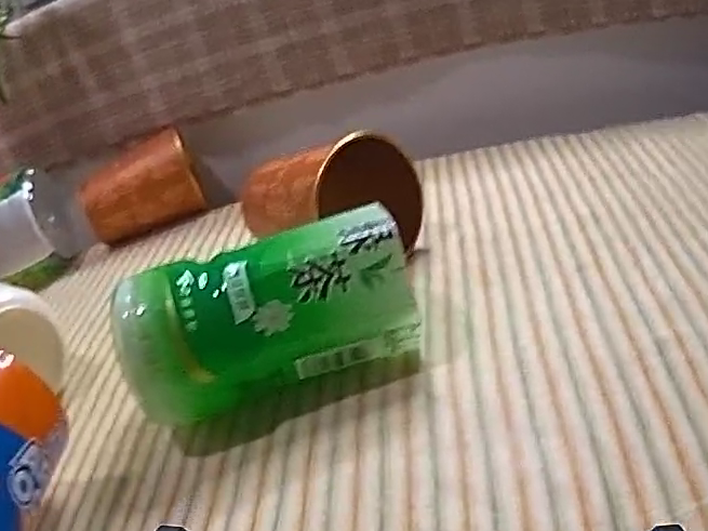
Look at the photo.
Input: Check this for me: is the green-labelled cup at (x=321, y=297) wider than 7.6 cm? Return a boolean.
Output: false
Input: Against the orange cup at (x=147, y=190), is the green-labelled cup at (x=321, y=297) positioned right or left in this shot?
Output: right
Input: camera-relative depth of the green-labelled cup at (x=321, y=297) versus the orange cup at (x=147, y=190): farther or closer?
Output: closer
Input: In this photo, which way must the orange cup at (x=147, y=190) travel vertically to reach the green-labelled cup at (x=321, y=297): up or down?
Output: down
